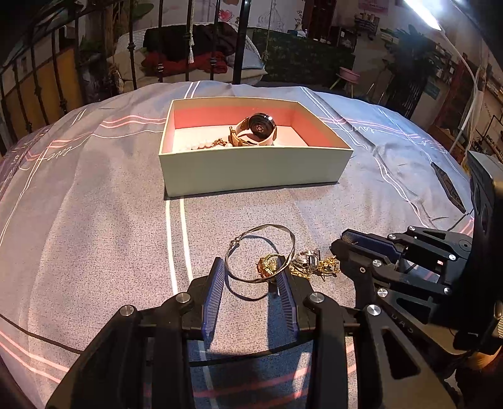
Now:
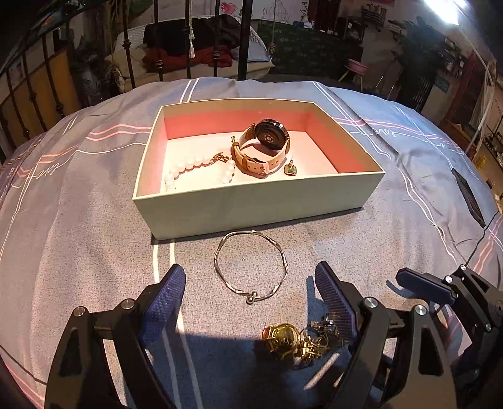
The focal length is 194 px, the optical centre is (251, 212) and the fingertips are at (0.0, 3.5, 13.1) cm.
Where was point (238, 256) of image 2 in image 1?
[235, 206]
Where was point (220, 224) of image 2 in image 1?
[221, 185]
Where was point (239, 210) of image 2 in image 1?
[236, 172]
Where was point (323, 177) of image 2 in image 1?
[298, 148]
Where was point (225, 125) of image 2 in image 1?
[224, 118]
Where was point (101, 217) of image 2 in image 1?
[120, 180]
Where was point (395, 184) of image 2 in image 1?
[369, 167]
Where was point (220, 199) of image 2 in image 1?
[222, 160]
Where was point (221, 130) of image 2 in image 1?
[220, 123]
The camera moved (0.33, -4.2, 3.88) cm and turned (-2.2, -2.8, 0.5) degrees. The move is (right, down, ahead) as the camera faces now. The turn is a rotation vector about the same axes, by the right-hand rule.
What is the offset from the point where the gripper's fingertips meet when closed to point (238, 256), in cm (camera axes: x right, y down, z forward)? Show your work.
Same point in image 1: (235, 206)
Lens distortion: small
With the camera's turn undone = (235, 206) rotated by (2.2, 2.8, -0.5) degrees = (244, 199)
Disparity in y = 199 - 256 = -57 px
Pixels from centre = 199 - 212 = -13 px
Depth = (focal length * move down - pixels from centre * move ahead) / disparity = (194 * (-4.2) - (-13) * 3.88) / (-57) = (-814.8 - (-50.44)) / (-57) = -764.36 / (-57) = 13.4 cm
Right of the camera = (x - centre x) * depth / focal length = (238 - 251) * 13.4 / 194 = -0.9 cm
Down from the camera = (y - centre y) * depth / focal length = (256 - 212) * 13.4 / 194 = 3.0 cm
From the fingertips = (right, down, depth) - fingertips = (-0.9, 3.0, 13.4) - (0.0, 3.5, 13.1) = (-0.9, -0.5, 0.3) cm
Between the fingers? yes
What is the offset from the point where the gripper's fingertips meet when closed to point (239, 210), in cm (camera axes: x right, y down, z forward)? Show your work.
Same point in image 1: (236, 172)
Lens distortion: small
With the camera's turn undone = (236, 172) rotated by (2.2, 2.8, -0.5) degrees = (245, 164)
Disparity in y = 164 - 210 = -46 px
Pixels from centre = 164 - 212 = -48 px
Depth = (focal length * move down - pixels from centre * move ahead) / disparity = (194 * (-4.2) - (-48) * 3.88) / (-46) = (-814.8 - (-186.24)) / (-46) = -628.56 / (-46) = 13.7 cm
Right of the camera = (x - centre x) * depth / focal length = (239 - 251) * 13.7 / 194 = -0.8 cm
Down from the camera = (y - centre y) * depth / focal length = (210 - 212) * 13.7 / 194 = -0.1 cm
From the fingertips = (right, down, depth) - fingertips = (-0.8, -0.1, 13.7) - (0.0, 3.5, 13.1) = (-0.8, -3.6, 0.6) cm
Between the fingers? no
